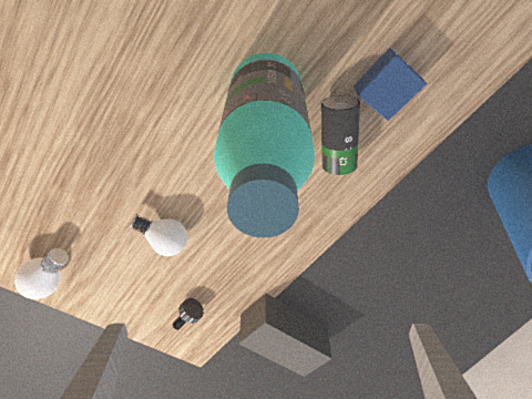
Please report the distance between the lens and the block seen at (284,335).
The depth of the block seen at (284,335) is 38.4 centimetres.

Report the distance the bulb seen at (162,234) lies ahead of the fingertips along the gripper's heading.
Along the gripper's pointing direction, the bulb seen at (162,234) lies ahead of the fingertips by 16.6 centimetres.

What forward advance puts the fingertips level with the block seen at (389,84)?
Measured along the approach axis, the fingertips are short of the block seen at (389,84) by 17.6 centimetres.

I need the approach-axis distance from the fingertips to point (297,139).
Measured along the approach axis, the fingertips are short of point (297,139) by 8.9 centimetres.

